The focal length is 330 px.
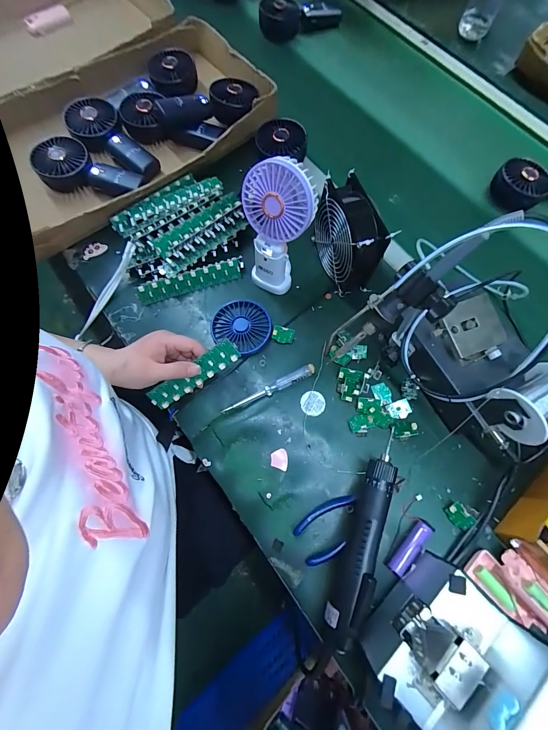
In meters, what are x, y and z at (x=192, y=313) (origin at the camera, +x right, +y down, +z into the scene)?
(-0.125, -0.079, 0.500)

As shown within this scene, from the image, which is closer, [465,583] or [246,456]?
[465,583]

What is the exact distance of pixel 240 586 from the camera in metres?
1.022

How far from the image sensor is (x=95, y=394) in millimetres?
303

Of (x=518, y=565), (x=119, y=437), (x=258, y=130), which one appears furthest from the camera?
(x=258, y=130)

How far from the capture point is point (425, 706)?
0.927ft

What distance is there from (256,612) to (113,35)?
1450mm

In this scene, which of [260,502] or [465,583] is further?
[260,502]

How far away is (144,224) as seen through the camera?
1.639 ft

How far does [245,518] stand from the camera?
41.0 cm

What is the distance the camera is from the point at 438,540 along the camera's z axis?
39.6 cm

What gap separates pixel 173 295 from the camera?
1.628 feet

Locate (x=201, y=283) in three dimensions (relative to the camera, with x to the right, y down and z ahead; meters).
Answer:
(-0.111, -0.125, 0.499)

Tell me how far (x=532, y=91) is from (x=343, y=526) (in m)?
0.899

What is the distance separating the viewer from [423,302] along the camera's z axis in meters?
0.316

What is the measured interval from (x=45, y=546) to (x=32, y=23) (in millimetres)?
960

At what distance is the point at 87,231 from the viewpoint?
503 millimetres

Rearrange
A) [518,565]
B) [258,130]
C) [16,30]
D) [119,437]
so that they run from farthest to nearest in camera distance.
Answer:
[16,30]
[258,130]
[518,565]
[119,437]

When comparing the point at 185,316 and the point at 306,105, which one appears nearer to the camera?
the point at 185,316

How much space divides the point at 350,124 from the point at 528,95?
1.163 feet

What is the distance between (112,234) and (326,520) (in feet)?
1.733

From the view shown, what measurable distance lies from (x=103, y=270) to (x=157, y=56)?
1.325ft

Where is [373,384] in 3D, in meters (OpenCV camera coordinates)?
(0.140, 0.028, 0.459)
